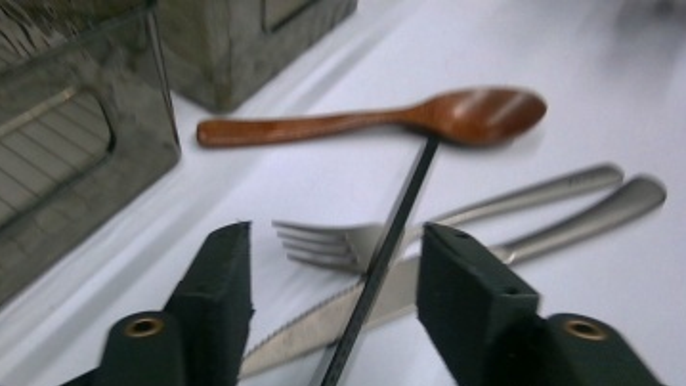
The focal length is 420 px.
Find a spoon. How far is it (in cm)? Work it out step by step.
Position in the image: (476, 117)
Endpoints: (200, 142), (546, 111)
Size in pixels = sqrt((546 - 200)**2 + (142 - 111)**2) = 347 px
Actual size ~ 18.1 cm
Distance = focal length * actual size / size in pixels = 420 * 18.1 / 347 = 21.9 cm
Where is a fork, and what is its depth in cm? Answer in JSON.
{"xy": [331, 247], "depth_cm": 17.7}
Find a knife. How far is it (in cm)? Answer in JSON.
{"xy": [312, 331], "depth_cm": 16.0}
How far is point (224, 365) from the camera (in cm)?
7.6
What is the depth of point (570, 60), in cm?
27.9
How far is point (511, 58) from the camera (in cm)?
27.7
